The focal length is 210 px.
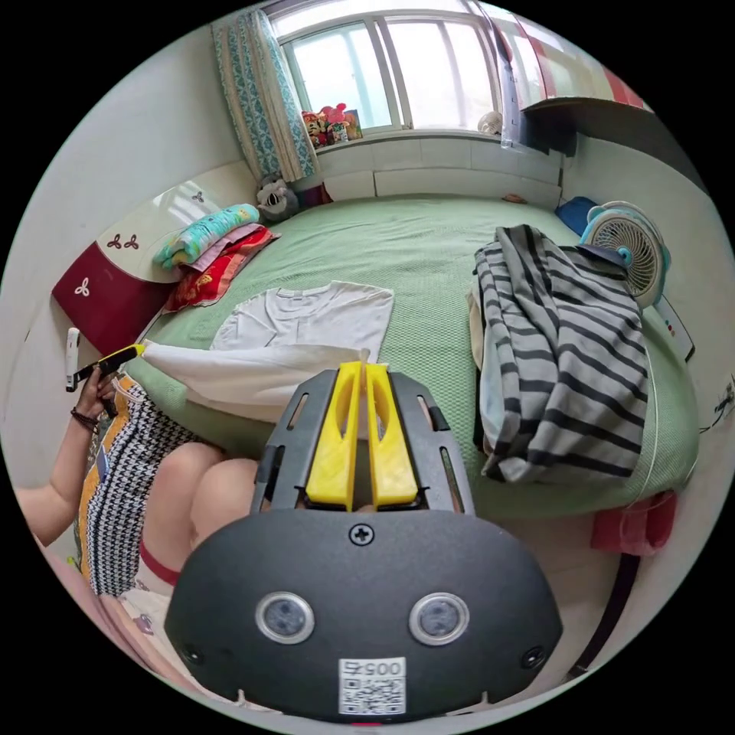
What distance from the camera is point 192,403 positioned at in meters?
0.430

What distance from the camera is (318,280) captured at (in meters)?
0.580

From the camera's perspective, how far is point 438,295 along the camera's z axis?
45.4cm

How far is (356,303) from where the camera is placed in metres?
0.486

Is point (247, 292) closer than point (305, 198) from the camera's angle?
Yes

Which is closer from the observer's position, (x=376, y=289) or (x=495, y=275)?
(x=495, y=275)

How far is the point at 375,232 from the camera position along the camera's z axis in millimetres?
772

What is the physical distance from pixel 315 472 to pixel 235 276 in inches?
41.28

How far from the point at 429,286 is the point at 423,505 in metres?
0.505

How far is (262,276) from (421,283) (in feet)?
1.992

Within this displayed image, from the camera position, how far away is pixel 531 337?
182mm

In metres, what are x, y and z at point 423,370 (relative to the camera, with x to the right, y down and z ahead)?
(0.091, -0.002, 0.355)

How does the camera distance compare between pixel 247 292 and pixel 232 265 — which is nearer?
pixel 247 292

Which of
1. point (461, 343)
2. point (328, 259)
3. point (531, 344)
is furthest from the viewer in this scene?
point (328, 259)

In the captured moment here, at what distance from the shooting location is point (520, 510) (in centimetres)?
22.9

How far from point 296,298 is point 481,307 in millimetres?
449

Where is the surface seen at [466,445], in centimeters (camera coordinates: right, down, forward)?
(13.4, 10.3, 27.0)

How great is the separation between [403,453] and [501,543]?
4.3 cm

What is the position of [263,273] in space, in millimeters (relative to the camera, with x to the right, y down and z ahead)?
(-418, -382, 730)

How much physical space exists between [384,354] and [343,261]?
40.8 cm

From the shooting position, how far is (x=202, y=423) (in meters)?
0.411

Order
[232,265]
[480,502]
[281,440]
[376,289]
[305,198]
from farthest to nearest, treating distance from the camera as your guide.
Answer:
[305,198], [232,265], [376,289], [480,502], [281,440]

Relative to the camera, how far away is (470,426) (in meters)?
0.283
